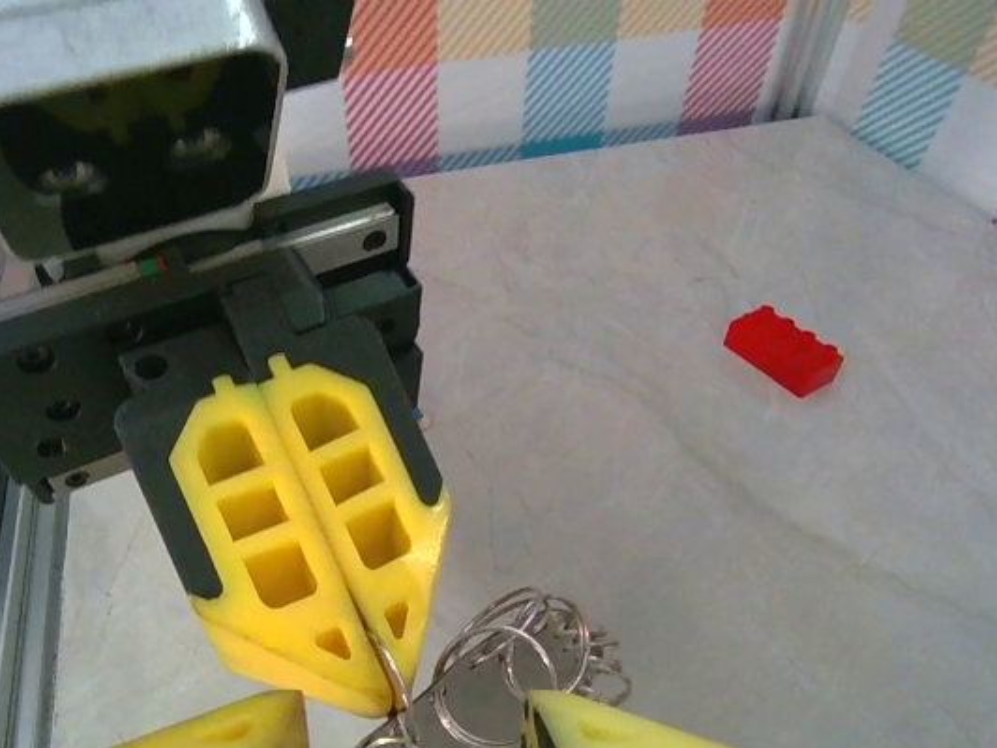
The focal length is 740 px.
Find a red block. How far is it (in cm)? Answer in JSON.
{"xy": [784, 351], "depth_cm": 45.4}
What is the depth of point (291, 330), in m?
0.14
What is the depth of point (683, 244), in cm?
57.6
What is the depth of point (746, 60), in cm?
73.6
